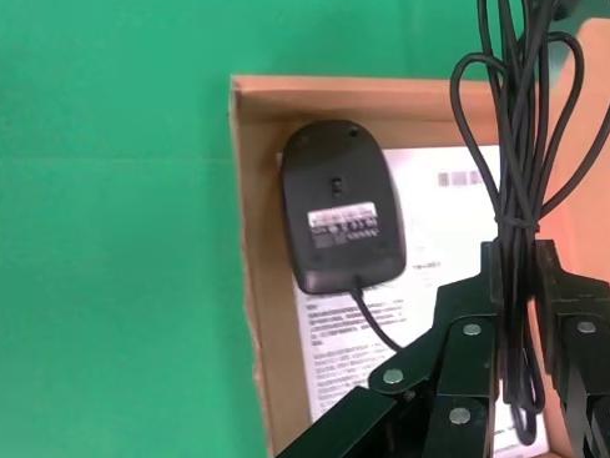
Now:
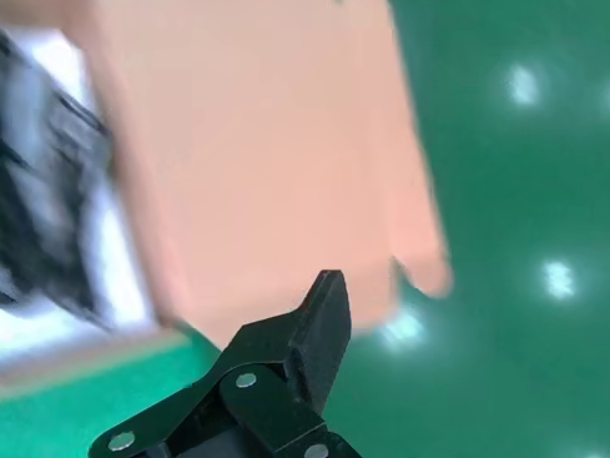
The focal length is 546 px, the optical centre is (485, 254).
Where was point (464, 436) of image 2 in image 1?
out of view
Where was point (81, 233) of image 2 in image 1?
hidden
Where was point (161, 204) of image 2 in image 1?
hidden
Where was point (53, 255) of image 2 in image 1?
hidden
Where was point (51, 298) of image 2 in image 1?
hidden
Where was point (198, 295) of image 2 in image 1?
out of view
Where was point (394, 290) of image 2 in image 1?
out of view
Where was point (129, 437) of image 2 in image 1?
on the gripper
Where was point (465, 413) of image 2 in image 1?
out of view
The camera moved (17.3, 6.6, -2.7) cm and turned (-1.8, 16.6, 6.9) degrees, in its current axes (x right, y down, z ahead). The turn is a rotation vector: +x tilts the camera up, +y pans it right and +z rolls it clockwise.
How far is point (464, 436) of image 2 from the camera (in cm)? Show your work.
Match in image 1: out of view, so can't triangulate
Depth by eye: about 53.2 cm
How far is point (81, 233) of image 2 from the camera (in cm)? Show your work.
Match in image 1: hidden, so can't triangulate
Depth by eye: about 36.4 cm
